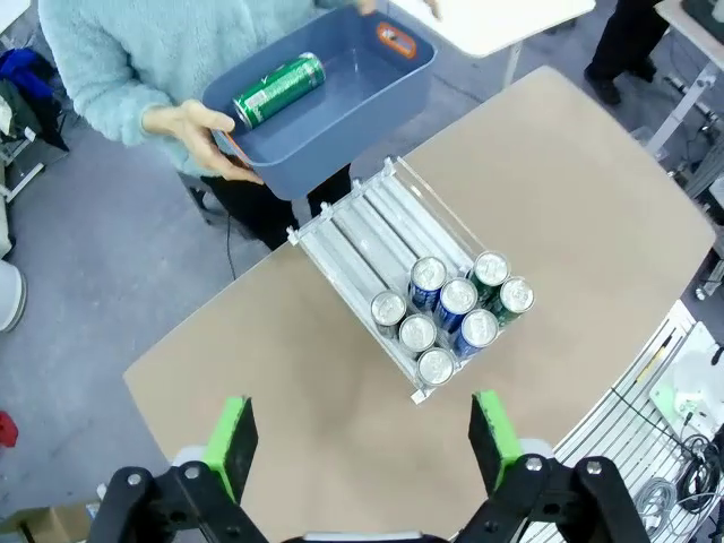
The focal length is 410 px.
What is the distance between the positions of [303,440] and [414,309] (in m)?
0.289

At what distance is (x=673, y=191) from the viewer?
2.395 feet

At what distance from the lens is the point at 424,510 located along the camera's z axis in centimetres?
59.0

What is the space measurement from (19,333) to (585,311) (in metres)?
2.502

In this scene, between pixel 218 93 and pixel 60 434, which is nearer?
pixel 218 93

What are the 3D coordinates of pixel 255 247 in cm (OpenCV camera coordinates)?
(-46.7, -11.4, 169.4)

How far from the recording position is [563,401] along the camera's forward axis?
2.060 feet

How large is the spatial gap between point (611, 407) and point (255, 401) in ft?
2.392

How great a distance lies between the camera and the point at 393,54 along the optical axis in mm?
546

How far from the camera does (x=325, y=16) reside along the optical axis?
1.678 ft

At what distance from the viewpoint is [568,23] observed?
2.101 metres

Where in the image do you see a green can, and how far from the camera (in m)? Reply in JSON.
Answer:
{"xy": [278, 89], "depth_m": 0.514}

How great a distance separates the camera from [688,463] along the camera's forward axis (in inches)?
25.89

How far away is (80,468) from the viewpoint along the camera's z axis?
4.598 feet

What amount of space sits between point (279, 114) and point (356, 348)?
1.302 ft

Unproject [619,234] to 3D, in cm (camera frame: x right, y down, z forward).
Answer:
(51.4, -7.9, 70.9)

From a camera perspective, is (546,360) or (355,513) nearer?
(355,513)

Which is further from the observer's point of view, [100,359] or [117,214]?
[117,214]
